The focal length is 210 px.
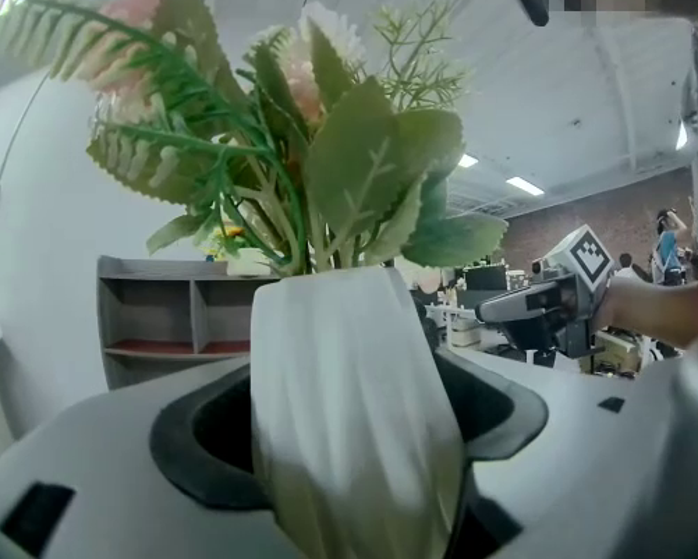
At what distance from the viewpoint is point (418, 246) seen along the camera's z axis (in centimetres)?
9.9

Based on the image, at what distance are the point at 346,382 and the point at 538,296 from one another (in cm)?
23.6

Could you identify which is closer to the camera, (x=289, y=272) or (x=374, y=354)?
(x=374, y=354)

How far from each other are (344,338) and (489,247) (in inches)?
3.31

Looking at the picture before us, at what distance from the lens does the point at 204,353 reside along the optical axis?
47.6 cm

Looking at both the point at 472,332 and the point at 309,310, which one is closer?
the point at 309,310

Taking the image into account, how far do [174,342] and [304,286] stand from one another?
684 millimetres

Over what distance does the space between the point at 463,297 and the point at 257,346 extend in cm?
278.5

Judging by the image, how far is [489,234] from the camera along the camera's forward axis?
9.3 centimetres

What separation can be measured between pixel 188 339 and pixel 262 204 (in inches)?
25.73

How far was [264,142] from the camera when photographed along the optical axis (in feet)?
0.28

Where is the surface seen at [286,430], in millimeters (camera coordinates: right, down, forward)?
(-24, 57, 72)

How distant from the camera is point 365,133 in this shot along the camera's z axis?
7.4 centimetres

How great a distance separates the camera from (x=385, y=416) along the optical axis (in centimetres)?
7.1

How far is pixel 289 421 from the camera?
73 millimetres

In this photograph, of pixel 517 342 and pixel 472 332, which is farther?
pixel 472 332

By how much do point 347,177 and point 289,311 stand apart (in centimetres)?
6.3

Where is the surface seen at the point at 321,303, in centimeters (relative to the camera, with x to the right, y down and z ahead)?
(-1.1, 1.0, 8.6)

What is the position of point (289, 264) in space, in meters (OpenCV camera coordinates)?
(-0.030, -0.007, 0.104)

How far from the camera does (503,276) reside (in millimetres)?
2005

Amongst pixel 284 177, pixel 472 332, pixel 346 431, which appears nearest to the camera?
pixel 346 431

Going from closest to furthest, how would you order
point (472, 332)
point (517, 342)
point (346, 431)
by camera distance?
point (346, 431) → point (517, 342) → point (472, 332)

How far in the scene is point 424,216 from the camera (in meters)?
0.10
